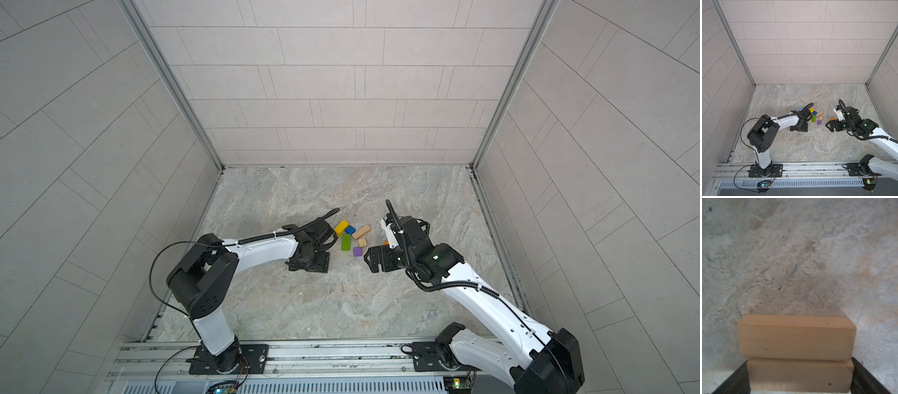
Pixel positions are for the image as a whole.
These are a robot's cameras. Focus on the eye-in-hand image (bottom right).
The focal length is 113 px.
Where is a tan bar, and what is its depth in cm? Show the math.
Location: (800, 377)
Endpoints: (748, 374), (852, 376)
Size in pixels = √((852 - 748)² + (376 - 374)²) = 104 px
Real size ≈ 7.2 cm
Distance from the camera = focal length · real size / size in pixels = 113 · 7.2 / 104 = 7.8 cm
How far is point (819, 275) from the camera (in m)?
0.075
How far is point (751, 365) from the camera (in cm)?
7.6
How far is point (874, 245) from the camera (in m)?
0.069
